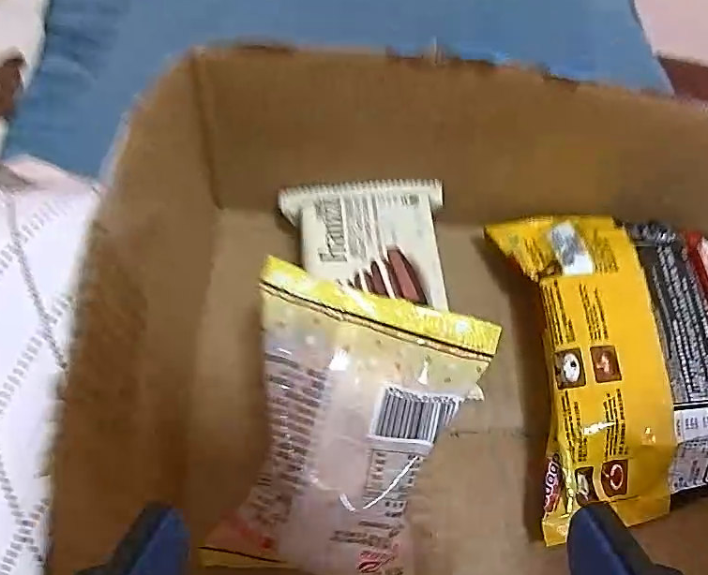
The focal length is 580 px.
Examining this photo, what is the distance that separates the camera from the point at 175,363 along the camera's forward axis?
0.217m

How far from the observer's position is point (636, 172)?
24.5cm

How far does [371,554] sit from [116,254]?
12.8cm

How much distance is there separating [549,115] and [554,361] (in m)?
0.105

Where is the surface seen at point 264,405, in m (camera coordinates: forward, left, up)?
(0.238, 0.038, -0.051)

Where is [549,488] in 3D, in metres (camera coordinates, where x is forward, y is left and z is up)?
(0.212, -0.080, -0.081)

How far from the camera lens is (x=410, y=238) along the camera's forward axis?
0.247m

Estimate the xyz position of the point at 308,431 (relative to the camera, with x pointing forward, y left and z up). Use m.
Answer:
(0.179, 0.015, -0.046)

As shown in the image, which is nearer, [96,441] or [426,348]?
[96,441]

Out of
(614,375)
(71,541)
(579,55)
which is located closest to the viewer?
(71,541)

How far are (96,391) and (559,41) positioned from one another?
0.981 m

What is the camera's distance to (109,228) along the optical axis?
0.522 ft

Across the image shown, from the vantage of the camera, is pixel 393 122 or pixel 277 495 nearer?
pixel 277 495

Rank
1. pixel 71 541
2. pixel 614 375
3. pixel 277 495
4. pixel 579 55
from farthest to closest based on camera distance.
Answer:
pixel 579 55
pixel 614 375
pixel 277 495
pixel 71 541

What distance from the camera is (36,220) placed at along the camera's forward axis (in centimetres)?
28.7

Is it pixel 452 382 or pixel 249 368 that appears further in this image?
pixel 249 368

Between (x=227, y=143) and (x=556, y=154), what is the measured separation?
14.5 centimetres

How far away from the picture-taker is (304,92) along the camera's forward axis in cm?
21.3

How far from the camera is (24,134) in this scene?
0.807 metres

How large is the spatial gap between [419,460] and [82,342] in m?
0.114

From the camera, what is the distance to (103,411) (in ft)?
0.494

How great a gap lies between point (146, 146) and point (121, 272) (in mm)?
47

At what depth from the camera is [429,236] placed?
0.250 meters
